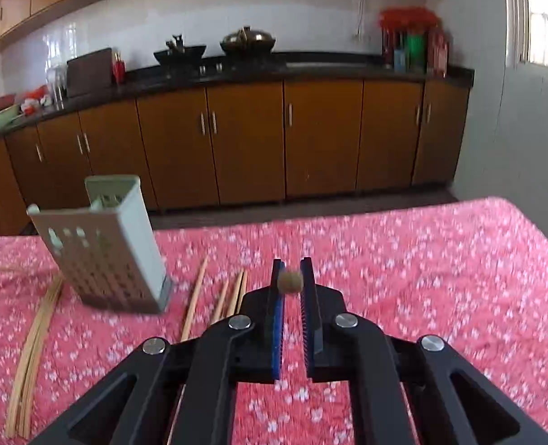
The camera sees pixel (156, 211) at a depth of 62 inches.
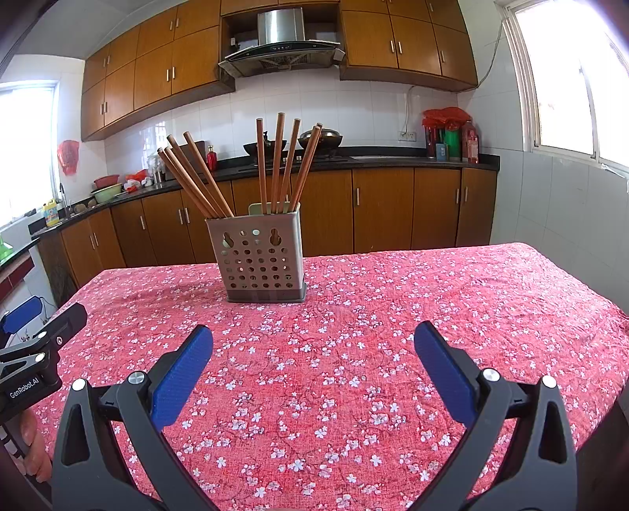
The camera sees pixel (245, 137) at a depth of 70 inches.
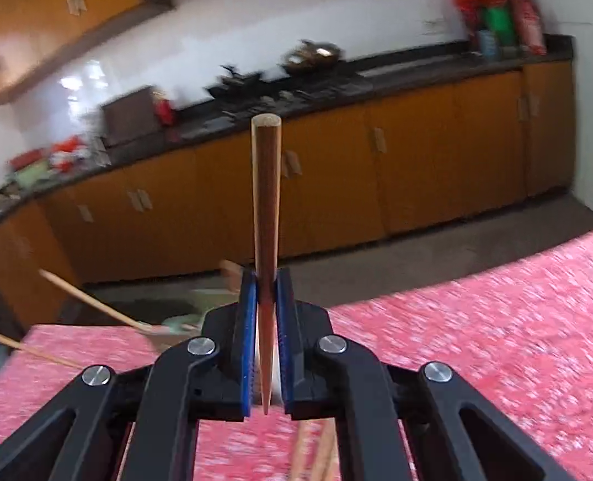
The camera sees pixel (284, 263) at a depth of 67 inches.
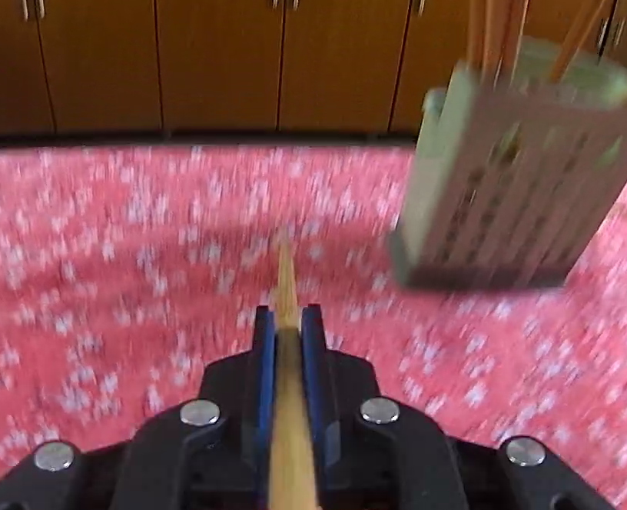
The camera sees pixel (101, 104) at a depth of 52 inches.
